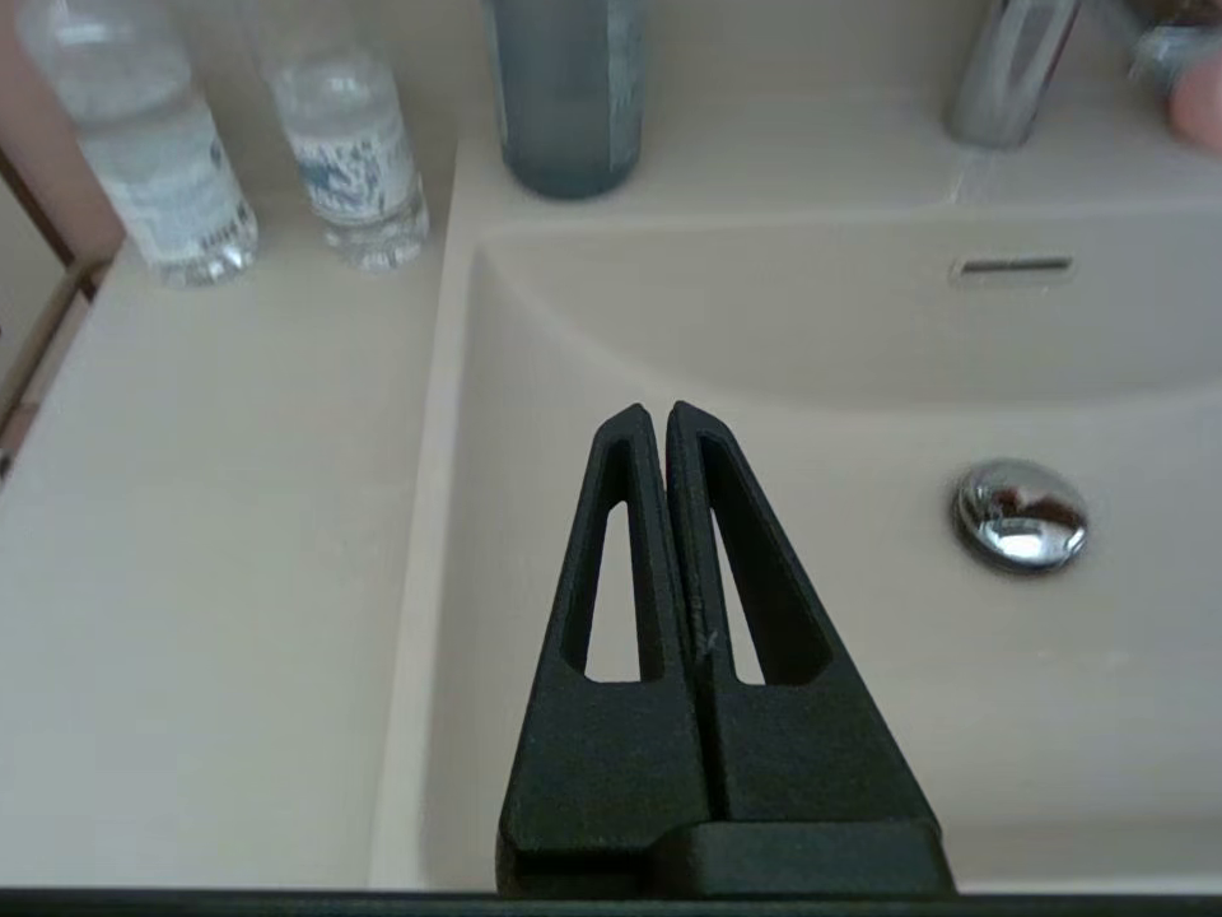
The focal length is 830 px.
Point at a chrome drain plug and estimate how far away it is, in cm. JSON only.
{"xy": [1017, 504], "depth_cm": 45.0}
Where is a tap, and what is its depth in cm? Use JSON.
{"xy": [1011, 78], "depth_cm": 42.7}
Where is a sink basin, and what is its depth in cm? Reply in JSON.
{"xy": [1141, 711], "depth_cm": 39.3}
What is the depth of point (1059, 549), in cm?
43.5
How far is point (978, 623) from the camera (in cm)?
42.5
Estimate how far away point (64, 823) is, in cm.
31.8
